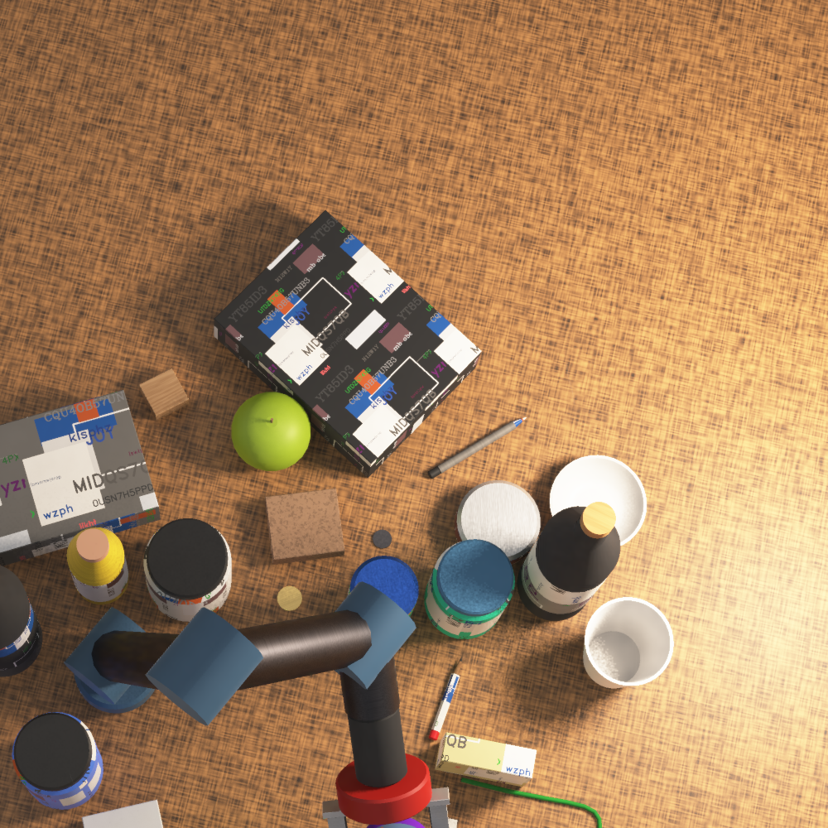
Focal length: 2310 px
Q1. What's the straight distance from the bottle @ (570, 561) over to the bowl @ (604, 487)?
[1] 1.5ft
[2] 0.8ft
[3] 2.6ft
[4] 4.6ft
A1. [2] 0.8ft

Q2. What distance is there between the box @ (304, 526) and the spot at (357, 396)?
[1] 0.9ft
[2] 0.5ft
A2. [2] 0.5ft

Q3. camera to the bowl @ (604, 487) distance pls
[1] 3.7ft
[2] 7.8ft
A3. [2] 7.8ft

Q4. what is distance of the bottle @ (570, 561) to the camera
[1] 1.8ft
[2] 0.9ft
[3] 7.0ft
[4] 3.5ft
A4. [3] 7.0ft

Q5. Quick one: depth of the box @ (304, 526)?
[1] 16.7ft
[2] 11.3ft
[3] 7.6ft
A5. [3] 7.6ft

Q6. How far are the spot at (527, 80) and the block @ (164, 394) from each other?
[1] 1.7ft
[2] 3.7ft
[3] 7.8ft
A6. [1] 1.7ft

